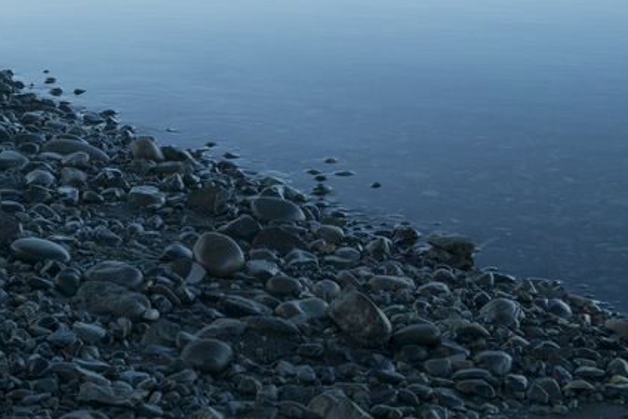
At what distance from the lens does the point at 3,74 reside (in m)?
9.41

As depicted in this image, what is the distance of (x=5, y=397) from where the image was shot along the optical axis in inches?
167

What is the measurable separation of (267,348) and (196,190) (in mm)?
2131

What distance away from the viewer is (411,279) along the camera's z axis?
18.7 ft

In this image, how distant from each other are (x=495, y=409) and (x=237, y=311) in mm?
1429

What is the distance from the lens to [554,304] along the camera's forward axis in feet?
17.8

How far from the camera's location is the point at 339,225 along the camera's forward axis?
21.2 feet

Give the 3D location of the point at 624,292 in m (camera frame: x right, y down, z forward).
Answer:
(1.78, 0.47, 5.71)

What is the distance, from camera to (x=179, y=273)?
5.61 meters

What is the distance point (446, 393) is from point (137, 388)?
1394 millimetres

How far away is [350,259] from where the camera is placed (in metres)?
5.92

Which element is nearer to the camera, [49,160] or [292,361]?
[292,361]

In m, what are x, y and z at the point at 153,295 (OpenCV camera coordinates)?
(-0.87, 0.46, 5.32)

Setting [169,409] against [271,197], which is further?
[271,197]

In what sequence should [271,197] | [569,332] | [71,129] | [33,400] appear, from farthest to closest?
1. [71,129]
2. [271,197]
3. [569,332]
4. [33,400]

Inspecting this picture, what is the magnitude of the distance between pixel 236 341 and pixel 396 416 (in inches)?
39.9

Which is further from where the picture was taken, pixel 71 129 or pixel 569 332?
pixel 71 129

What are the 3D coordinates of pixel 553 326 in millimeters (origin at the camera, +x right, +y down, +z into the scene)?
(1259, 611, 5253)

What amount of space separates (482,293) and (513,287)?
217 mm

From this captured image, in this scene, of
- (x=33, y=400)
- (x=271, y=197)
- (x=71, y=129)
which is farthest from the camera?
(x=71, y=129)

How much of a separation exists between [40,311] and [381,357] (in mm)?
1729

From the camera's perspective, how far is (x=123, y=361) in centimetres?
466

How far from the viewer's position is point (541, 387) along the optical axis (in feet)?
15.3
